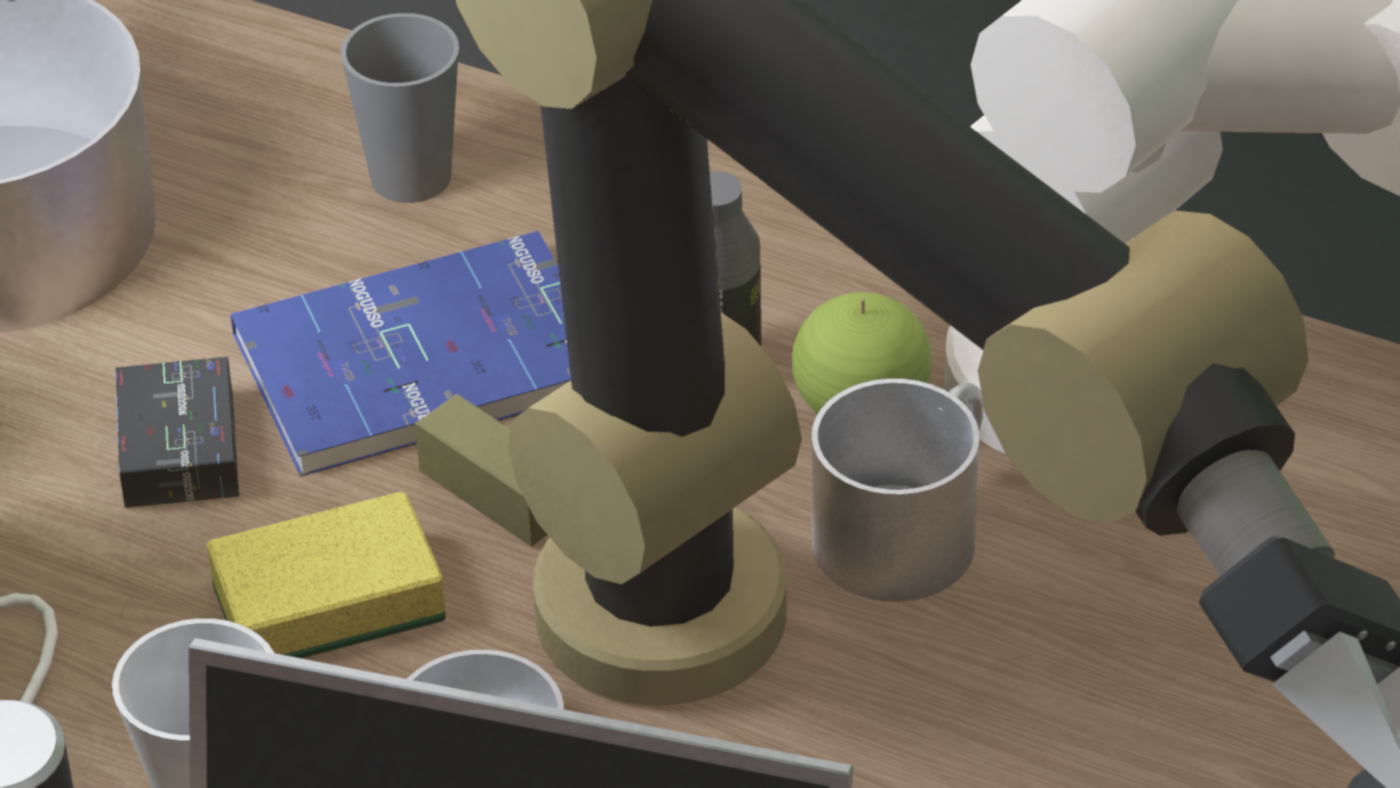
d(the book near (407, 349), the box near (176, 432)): 0.15 m
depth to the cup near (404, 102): 2.45 m
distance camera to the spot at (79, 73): 2.53 m
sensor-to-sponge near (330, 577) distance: 2.24 m
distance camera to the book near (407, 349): 2.40 m
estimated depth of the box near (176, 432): 2.33 m
